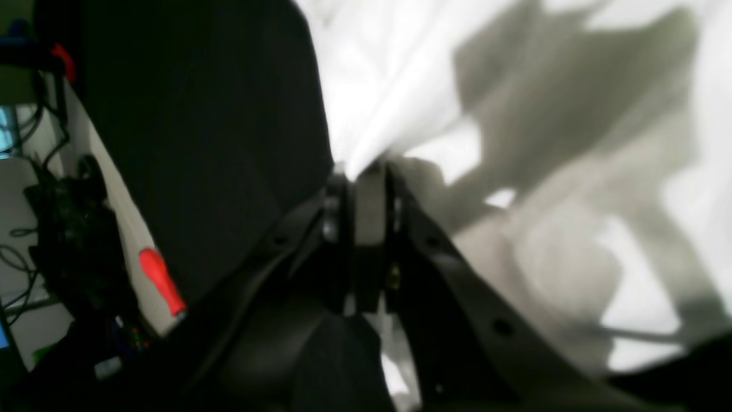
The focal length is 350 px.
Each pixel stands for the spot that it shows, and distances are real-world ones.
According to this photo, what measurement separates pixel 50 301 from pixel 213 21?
104.2 cm

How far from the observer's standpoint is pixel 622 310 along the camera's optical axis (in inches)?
4.00

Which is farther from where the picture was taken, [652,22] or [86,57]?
[86,57]

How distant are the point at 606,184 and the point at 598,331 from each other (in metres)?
0.05

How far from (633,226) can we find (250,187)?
18.2cm

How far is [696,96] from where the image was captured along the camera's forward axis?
0.264 ft

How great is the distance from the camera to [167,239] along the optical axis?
33.8 centimetres

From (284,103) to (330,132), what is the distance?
0.03m

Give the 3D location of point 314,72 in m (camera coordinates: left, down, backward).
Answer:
(0.022, -0.057, -0.150)

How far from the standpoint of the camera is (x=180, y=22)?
218 millimetres

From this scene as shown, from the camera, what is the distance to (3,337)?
717 millimetres

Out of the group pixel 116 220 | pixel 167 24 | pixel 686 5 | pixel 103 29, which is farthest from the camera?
pixel 116 220

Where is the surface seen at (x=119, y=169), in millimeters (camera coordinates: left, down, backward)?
(285, -42, -402)

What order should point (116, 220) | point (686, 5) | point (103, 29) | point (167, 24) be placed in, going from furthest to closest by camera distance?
point (116, 220) > point (103, 29) > point (167, 24) > point (686, 5)

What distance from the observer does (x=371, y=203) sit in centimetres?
9.9

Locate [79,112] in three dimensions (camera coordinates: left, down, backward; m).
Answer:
(0.393, -0.128, -0.476)

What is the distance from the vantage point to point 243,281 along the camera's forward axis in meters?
0.07

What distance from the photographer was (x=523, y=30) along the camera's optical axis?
0.322ft

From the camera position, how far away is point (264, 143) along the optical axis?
18.8 cm

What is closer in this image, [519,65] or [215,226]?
[519,65]

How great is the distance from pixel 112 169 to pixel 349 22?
1.424ft

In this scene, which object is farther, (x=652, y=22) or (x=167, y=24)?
(x=167, y=24)

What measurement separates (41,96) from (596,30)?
0.78m
